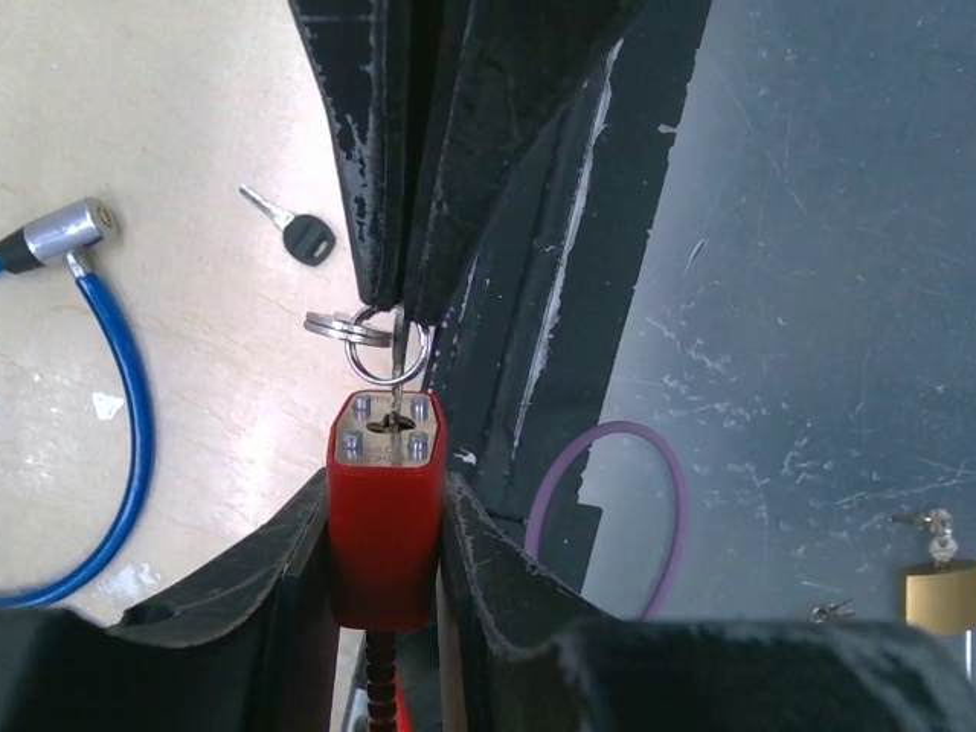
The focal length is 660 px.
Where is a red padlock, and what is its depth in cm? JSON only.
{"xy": [386, 453], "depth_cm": 10.5}
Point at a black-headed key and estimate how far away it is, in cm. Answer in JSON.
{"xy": [305, 232], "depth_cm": 37.7}
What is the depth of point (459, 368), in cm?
39.8
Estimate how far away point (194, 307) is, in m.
0.381
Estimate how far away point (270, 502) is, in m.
0.400
